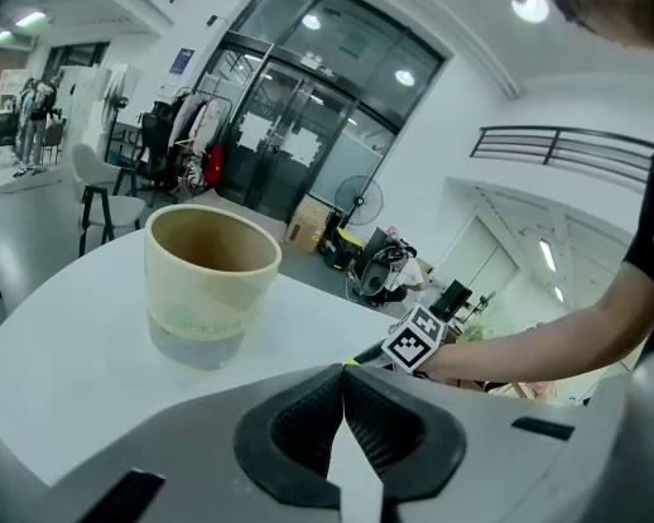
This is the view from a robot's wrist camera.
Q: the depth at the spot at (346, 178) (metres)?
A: 3.278 metres
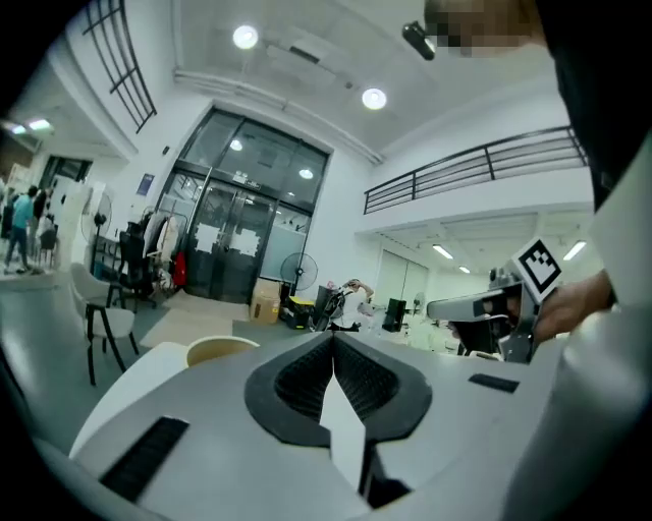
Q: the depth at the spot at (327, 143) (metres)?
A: 3.707 metres
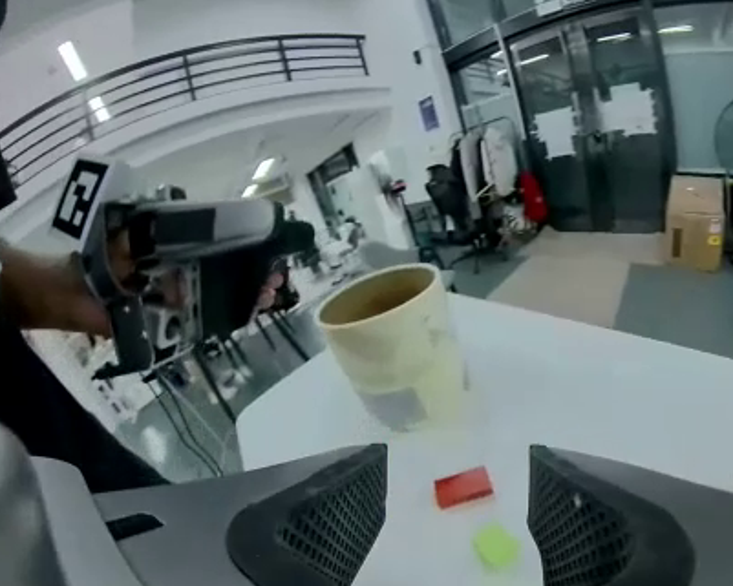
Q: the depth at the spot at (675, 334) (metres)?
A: 0.892 metres
